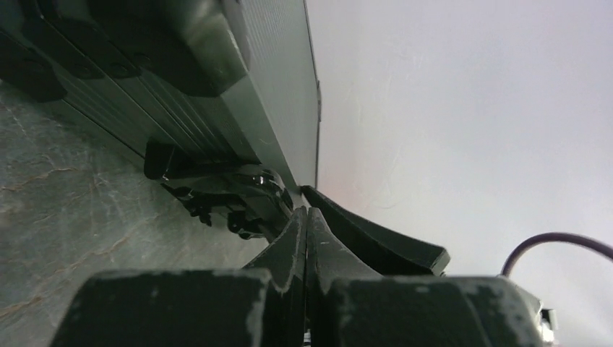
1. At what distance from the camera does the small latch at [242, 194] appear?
~18.0cm
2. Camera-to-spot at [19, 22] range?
~9.3cm
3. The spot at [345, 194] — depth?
~84.9cm
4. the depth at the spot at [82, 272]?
~17.2cm
